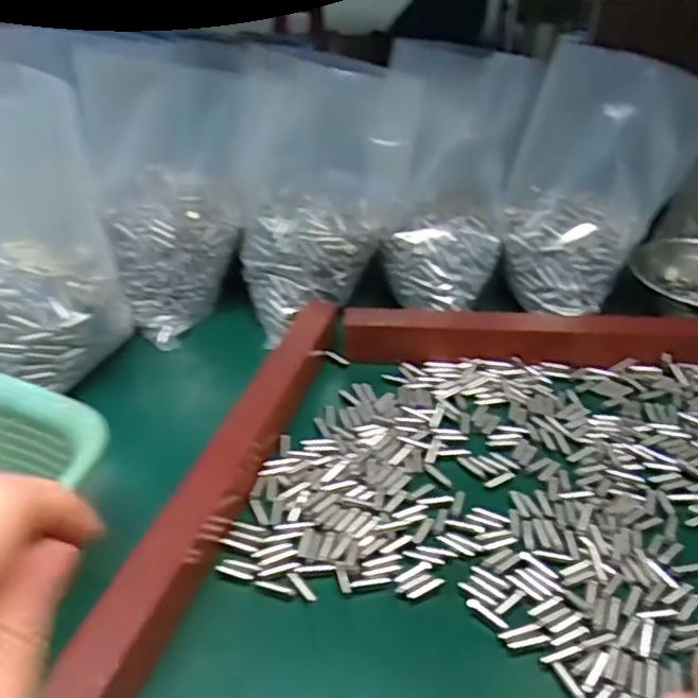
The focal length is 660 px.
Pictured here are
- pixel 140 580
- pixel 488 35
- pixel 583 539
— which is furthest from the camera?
pixel 488 35

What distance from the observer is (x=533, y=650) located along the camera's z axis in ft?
1.073

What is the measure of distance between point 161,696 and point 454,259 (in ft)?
1.256

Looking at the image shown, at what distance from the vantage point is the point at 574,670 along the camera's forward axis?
0.317 metres

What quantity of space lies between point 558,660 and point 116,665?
8.13 inches

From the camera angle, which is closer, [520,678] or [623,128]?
[520,678]

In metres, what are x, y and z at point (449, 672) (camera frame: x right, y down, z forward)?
(0.050, 0.160, 0.325)

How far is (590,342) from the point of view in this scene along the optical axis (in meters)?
0.528

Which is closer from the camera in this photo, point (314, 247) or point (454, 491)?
point (454, 491)

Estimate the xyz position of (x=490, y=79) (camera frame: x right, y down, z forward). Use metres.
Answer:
(0.109, -0.207, 0.505)

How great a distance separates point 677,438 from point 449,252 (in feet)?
0.732

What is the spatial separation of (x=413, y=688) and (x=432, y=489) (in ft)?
0.414

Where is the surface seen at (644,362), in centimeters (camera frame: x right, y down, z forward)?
(23.1, 1.0, 51.3)

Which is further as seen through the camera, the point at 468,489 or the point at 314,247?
the point at 314,247

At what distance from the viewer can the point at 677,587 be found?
0.355 m

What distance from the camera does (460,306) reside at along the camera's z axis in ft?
1.823

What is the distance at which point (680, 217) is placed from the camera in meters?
0.634

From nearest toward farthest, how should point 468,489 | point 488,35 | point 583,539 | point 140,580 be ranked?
point 140,580
point 583,539
point 468,489
point 488,35

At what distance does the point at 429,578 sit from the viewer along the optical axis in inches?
14.19

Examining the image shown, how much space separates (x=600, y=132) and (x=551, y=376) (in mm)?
193

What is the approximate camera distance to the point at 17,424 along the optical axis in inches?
15.09

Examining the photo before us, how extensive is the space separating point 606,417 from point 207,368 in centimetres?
34.5

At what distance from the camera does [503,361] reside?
0.521 meters
